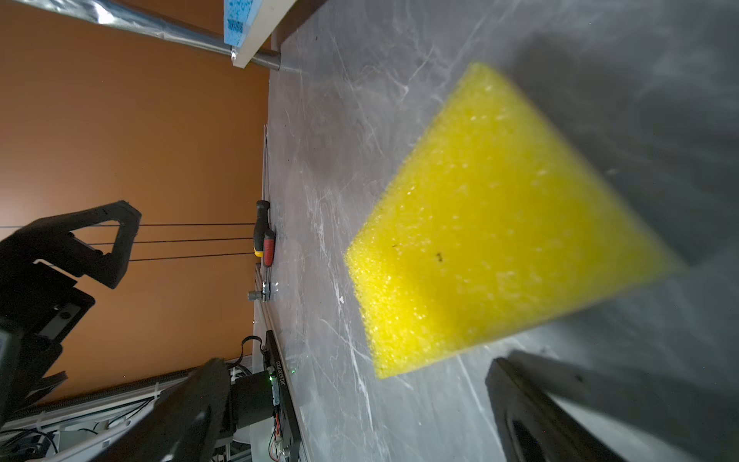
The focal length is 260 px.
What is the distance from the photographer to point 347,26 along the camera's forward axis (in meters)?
0.203

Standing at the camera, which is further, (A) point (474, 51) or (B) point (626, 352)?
(A) point (474, 51)

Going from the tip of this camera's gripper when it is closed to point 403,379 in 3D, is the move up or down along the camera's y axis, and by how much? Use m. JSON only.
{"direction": "down", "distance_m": 0.031}

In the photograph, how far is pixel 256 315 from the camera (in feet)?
2.126

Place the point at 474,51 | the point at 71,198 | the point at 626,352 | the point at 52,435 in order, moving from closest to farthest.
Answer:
the point at 626,352 < the point at 474,51 < the point at 71,198 < the point at 52,435

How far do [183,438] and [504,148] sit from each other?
0.382ft

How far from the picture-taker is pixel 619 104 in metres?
0.067

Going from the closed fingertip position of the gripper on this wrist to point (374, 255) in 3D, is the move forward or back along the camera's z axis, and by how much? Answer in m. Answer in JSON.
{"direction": "forward", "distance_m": 0.032}

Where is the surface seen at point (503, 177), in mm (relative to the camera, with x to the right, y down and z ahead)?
(40, -12, 73)

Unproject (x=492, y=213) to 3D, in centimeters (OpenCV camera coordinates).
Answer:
(3.9, -0.3, 7.6)

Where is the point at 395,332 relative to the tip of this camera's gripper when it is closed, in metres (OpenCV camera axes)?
(0.016, -0.005, 0.021)

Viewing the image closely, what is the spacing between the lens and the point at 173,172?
20.31 inches

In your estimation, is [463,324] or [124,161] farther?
[124,161]

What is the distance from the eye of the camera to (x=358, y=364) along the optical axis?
0.626 feet

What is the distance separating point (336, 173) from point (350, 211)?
41 millimetres

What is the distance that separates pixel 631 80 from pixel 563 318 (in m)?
0.062

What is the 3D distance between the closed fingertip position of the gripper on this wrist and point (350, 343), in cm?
11.5

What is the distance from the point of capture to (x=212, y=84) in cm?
49.9

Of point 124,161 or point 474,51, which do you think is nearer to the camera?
point 474,51

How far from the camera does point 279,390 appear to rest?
389 mm

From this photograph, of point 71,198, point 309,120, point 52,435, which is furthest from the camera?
point 52,435

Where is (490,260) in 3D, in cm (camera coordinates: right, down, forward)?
(3.9, 1.0, 7.7)

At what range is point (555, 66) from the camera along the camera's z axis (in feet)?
0.261

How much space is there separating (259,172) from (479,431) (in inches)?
23.28

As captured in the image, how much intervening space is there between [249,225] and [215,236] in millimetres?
74

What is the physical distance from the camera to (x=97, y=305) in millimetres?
530
